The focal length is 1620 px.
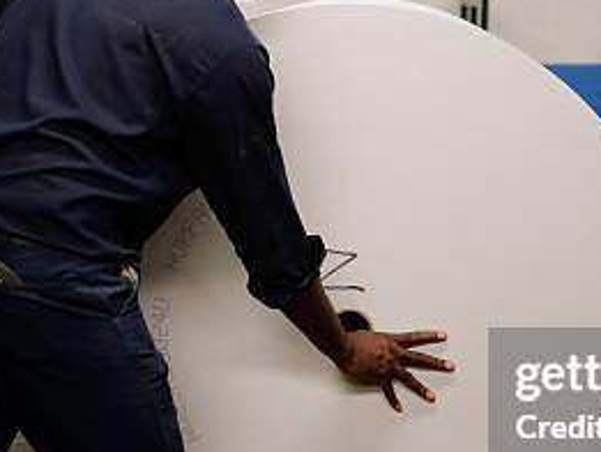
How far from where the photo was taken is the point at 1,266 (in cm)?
197

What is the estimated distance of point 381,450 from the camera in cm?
215

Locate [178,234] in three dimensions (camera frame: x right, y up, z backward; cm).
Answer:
(-16, -1, -218)

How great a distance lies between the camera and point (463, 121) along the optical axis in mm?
2151

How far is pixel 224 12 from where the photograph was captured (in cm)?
200

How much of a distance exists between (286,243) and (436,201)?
26 centimetres

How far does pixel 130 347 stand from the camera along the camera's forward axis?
6.57 feet

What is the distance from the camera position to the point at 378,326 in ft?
7.10

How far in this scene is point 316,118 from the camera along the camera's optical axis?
2164 mm

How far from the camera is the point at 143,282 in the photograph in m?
2.19

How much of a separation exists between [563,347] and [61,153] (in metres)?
0.71

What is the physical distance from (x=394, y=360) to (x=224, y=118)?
0.41 meters

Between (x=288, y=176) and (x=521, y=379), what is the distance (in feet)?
1.35

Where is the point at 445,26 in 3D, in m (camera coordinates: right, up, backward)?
(0.19, 0.27, -2.16)

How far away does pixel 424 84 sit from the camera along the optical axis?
7.06 ft

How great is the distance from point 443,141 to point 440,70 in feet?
0.31

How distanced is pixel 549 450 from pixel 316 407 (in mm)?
318

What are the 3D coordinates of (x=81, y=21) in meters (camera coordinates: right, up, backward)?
(-0.27, 0.25, -2.02)
